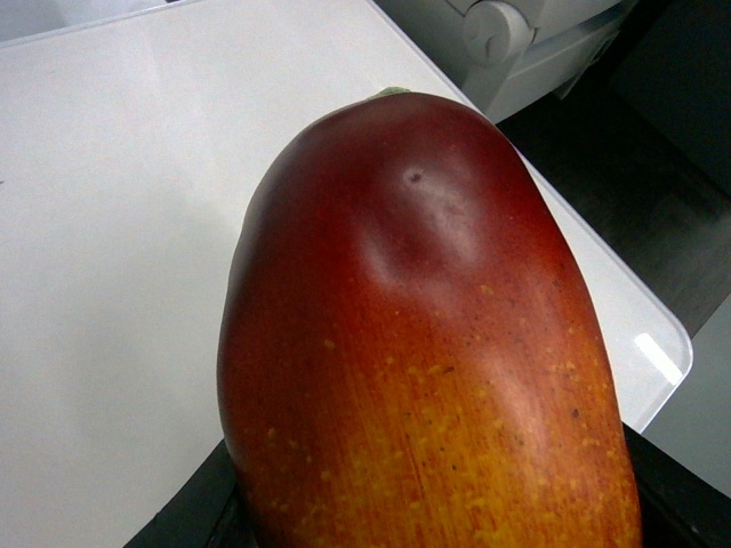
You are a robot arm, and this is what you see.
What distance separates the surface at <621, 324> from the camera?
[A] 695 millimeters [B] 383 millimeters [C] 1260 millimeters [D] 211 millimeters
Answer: D
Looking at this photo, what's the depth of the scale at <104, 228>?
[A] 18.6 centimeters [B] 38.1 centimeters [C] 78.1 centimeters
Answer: A
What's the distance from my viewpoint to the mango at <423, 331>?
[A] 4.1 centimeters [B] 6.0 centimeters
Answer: B
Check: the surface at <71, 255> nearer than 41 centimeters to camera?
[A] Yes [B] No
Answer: A
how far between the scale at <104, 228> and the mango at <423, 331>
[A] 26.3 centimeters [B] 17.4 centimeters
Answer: B
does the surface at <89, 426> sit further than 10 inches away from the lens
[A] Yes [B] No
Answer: B
